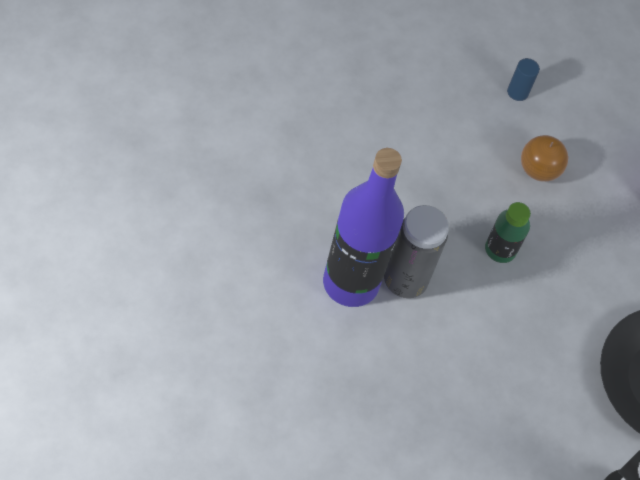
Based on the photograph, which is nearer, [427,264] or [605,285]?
[427,264]

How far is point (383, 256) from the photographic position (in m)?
1.58

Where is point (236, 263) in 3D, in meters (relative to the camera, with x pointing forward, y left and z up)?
(1.700, 0.110, -0.031)

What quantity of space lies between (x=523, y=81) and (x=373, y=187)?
1.512ft

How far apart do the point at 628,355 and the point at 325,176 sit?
18.58 inches

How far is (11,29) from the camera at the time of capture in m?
1.84

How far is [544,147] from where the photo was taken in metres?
1.78

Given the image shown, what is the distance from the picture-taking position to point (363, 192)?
1503mm

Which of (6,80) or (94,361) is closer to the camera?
(94,361)

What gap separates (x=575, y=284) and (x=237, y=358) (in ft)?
1.55

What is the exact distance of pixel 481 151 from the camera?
1833 mm

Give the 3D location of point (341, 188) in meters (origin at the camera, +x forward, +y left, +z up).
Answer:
(1.775, -0.030, 0.071)

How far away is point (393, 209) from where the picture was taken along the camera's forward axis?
1.51 m

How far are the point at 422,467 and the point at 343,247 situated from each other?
11.38 inches

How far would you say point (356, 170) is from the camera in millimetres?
1793

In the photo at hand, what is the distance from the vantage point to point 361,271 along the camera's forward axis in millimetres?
1601
